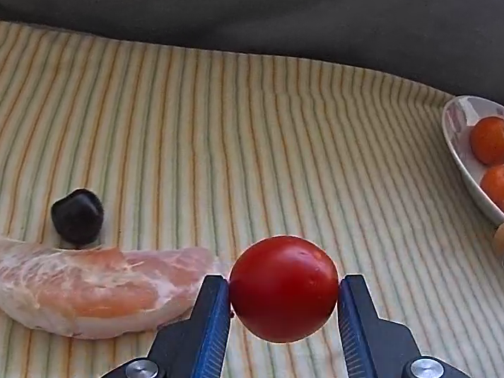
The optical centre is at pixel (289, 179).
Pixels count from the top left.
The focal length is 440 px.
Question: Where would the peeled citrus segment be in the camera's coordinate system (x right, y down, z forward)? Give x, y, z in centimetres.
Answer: (-7.0, 4.2, 14.0)

